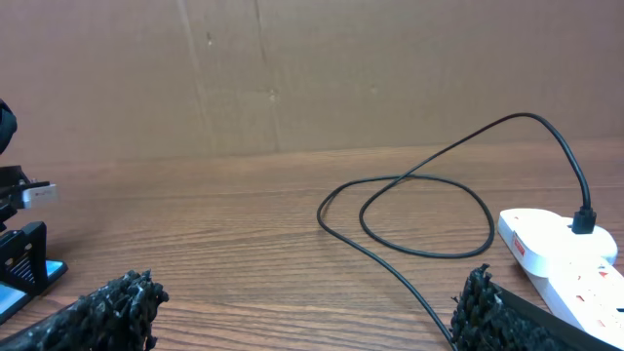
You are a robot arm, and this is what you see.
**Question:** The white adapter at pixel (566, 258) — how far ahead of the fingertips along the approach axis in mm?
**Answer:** About 140 mm along the axis.

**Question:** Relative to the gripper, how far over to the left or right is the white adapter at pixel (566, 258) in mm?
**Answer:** Roughly 216 mm right for the white adapter at pixel (566, 258).

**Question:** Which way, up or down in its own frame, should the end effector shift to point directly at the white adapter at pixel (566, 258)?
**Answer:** In the gripper's own frame, pointing straight at the white adapter at pixel (566, 258) requires the gripper to move down.

